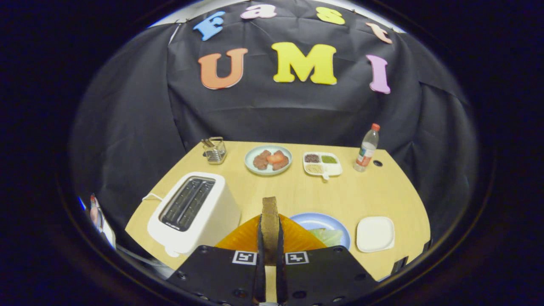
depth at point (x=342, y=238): 25.1 centimeters
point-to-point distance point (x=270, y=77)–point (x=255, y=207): 73.1 centimeters
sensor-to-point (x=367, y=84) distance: 57.3 centimeters
